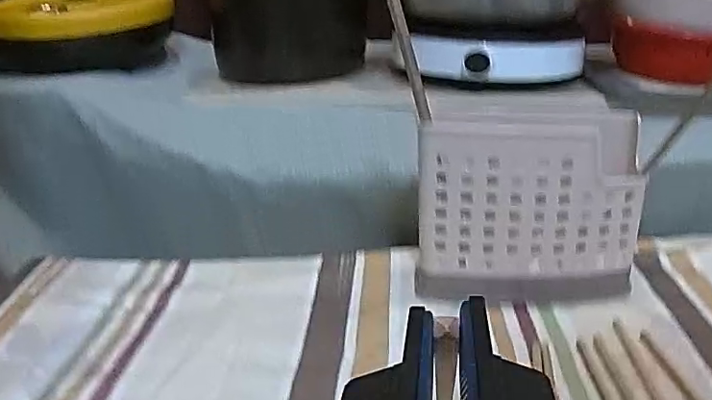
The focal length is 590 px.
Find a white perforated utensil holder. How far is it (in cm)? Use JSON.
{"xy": [529, 210], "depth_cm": 45.1}
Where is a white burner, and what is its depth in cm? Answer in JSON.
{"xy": [503, 62], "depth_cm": 65.5}
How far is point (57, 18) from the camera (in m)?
0.59
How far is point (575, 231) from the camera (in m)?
0.46
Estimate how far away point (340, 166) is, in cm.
60.5
